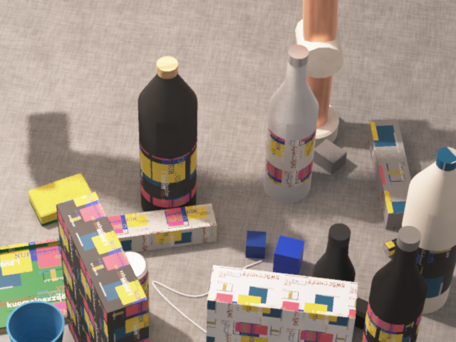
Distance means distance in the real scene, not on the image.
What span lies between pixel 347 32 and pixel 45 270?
0.73 m

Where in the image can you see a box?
(390,169)

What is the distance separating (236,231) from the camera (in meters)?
2.24

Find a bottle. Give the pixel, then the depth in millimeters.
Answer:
(291, 132), 2152 millimeters

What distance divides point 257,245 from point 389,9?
2.026ft

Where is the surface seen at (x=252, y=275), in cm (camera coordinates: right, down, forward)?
(3.1, 13.3, 182.3)

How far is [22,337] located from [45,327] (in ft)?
0.12

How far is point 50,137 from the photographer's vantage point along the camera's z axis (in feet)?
7.73

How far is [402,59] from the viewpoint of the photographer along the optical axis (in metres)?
2.50

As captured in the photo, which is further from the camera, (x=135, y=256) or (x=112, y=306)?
(x=135, y=256)

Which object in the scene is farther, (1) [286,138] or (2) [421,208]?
(1) [286,138]

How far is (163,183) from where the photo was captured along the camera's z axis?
217.1cm

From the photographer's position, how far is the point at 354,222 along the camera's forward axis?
7.403ft

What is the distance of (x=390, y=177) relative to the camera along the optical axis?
2.27 meters

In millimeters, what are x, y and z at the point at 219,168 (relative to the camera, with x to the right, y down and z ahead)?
(-14, -4, 2323)

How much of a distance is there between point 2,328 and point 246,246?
38.8 cm

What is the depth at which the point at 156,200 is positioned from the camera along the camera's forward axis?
86.91 inches

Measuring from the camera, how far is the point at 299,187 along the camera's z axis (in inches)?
88.84

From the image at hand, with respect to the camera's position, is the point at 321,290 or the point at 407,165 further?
the point at 407,165
